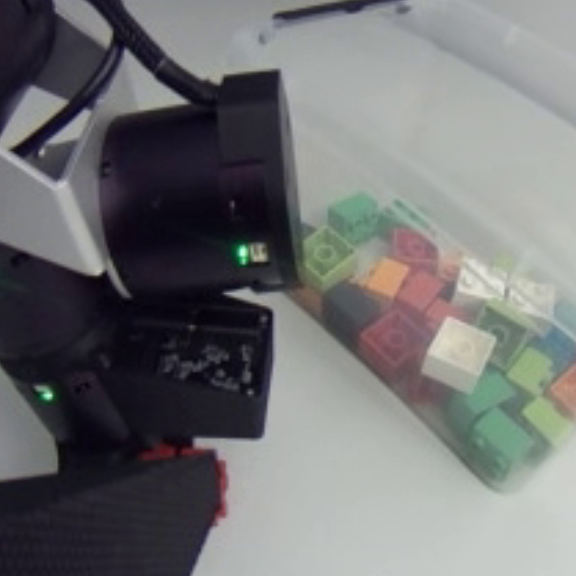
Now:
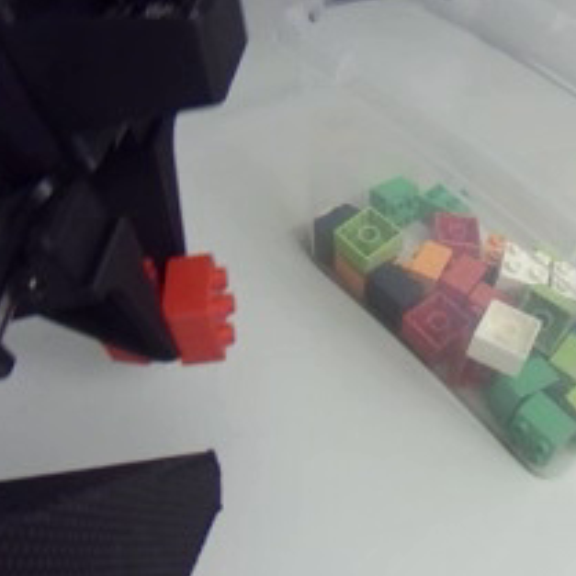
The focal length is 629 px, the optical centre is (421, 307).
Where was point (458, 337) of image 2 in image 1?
[415, 354]
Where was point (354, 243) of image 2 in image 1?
[310, 263]
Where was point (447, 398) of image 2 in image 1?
[406, 415]
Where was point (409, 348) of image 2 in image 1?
[366, 366]
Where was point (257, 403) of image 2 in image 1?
hidden
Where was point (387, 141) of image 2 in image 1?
[338, 163]
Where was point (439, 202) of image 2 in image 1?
[399, 218]
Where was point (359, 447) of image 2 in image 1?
[321, 465]
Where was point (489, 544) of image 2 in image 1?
[451, 557]
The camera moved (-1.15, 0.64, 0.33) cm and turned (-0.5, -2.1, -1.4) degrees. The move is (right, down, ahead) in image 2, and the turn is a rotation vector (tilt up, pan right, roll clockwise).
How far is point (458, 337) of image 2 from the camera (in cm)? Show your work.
In image 1: (415, 354)
Lens distortion: small
Without the rotation = (415, 354) rotated by (0.5, 2.1, 1.4) degrees = (437, 349)
Parallax in x = 437 - 458 = -21 px
Pixels from centre = 437 - 421 = 16 px
Depth = (focal length * move right - pixels from centre * move ahead) / parallax = (629 * (-1.15) - 16 * 0.33) / (-21) = (-723.35 - 5.28) / (-21) = -728.63 / (-21) = 34.7 cm
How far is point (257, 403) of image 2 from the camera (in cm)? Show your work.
In image 1: hidden, so can't triangulate
Depth by eye: about 35.0 cm
